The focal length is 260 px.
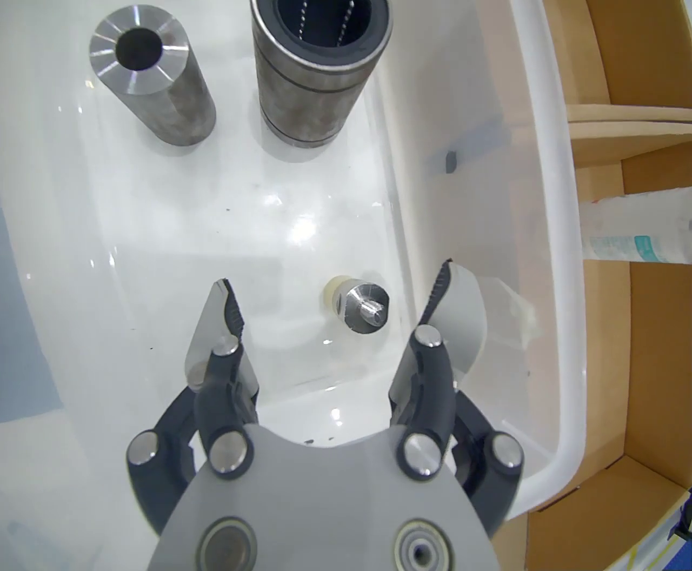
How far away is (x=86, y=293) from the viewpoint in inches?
5.39

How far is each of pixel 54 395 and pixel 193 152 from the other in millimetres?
160

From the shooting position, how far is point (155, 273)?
144 millimetres

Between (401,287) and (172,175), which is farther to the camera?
(401,287)

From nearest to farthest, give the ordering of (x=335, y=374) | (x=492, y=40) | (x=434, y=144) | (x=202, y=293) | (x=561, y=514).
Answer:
1. (x=492, y=40)
2. (x=434, y=144)
3. (x=202, y=293)
4. (x=335, y=374)
5. (x=561, y=514)

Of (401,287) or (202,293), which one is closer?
(202,293)

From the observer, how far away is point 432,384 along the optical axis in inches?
2.84

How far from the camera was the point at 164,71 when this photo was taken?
0.094 metres

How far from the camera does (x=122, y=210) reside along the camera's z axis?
5.44 inches

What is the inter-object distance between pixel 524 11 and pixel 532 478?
166 millimetres

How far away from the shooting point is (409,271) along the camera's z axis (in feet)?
0.563

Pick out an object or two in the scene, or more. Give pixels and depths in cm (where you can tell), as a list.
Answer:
- steel cylinder [154, 89]: 9.4 cm
- bottle [638, 232]
- small metal plug [359, 308]: 11.9 cm
- box wall [649, 297]
- linear bearing [319, 70]: 8.7 cm
- white tray [546, 217]: 7.9 cm

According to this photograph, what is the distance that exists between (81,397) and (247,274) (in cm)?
11.8

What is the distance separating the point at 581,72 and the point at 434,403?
29.9 cm

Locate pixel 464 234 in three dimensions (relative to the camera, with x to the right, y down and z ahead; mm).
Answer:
(59, -19, 117)

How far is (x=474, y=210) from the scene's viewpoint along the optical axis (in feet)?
0.353

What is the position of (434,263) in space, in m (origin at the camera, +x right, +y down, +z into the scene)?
(0.055, -0.007, 0.143)

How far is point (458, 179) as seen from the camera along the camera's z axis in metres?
0.113
